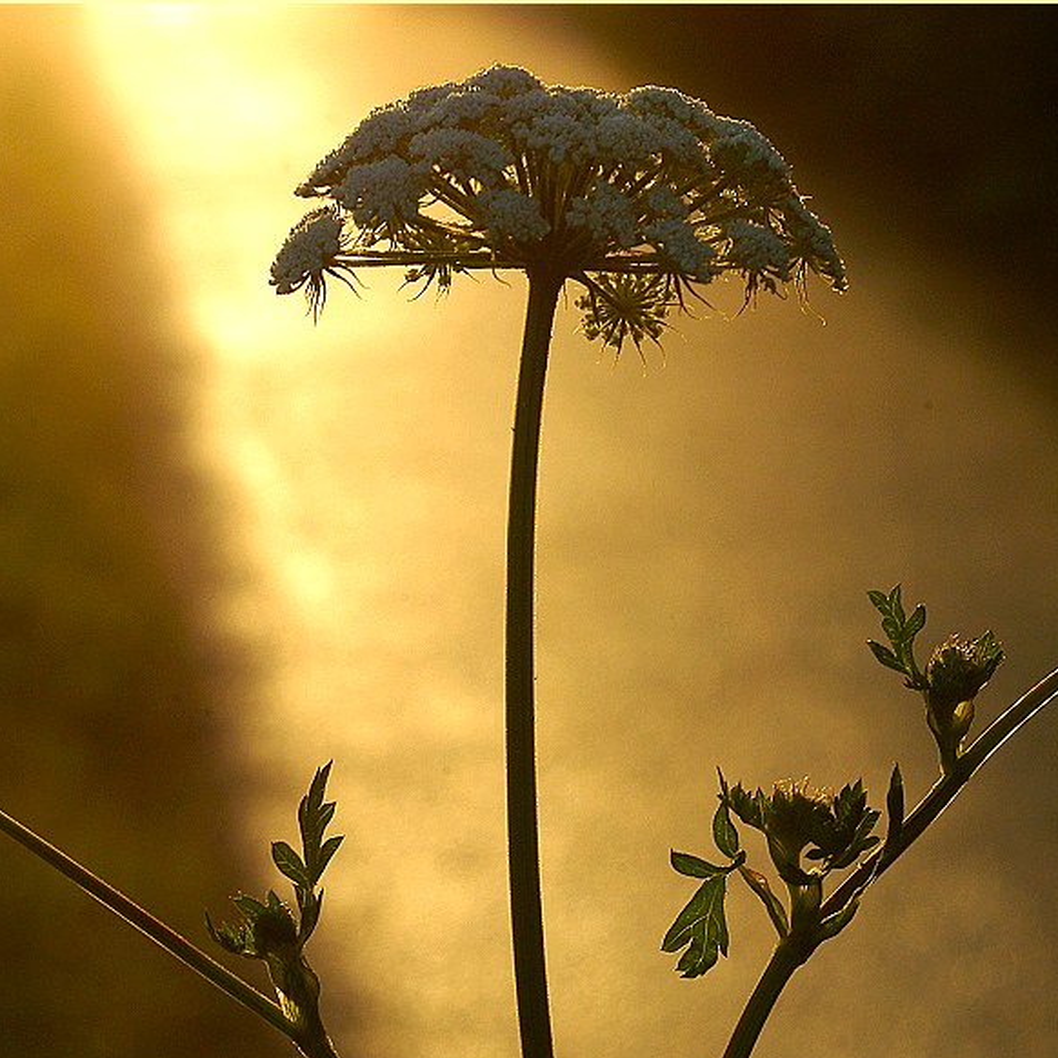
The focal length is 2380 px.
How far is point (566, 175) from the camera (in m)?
0.31
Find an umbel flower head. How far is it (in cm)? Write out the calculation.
Position in the image: (560, 197)
Edge pixels: (299, 191), (822, 224)
Size in pixels = √((822 - 299)² + (224 - 191)²) = 524 px
Actual size ≈ 6.9 cm
Depth = focal length · actual size / size in pixels = 2380 · 6.9 / 524 = 31.3 cm
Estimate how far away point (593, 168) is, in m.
0.31
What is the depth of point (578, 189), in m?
0.31
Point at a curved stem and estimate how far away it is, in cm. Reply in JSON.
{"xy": [1004, 733], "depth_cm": 30.6}
